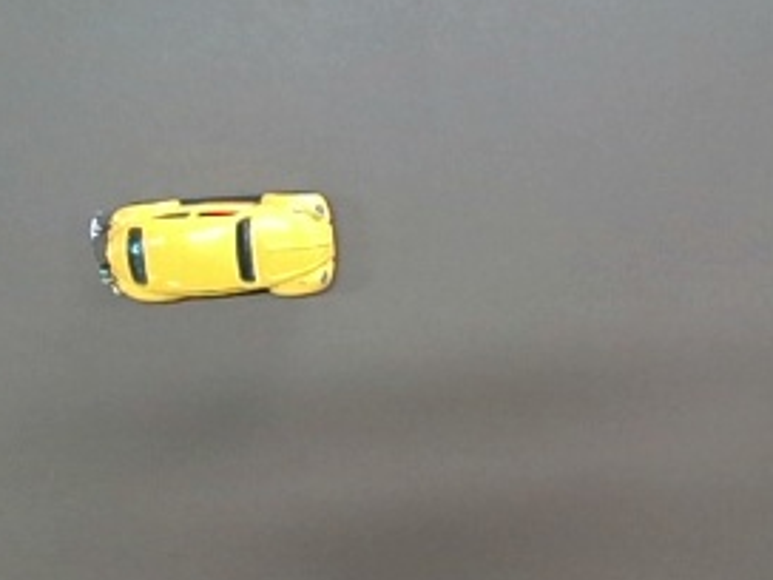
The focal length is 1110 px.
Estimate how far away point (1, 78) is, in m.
0.512
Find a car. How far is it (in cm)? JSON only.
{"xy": [220, 248], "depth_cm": 49.5}
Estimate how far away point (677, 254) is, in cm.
52.8
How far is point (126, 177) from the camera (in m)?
0.521
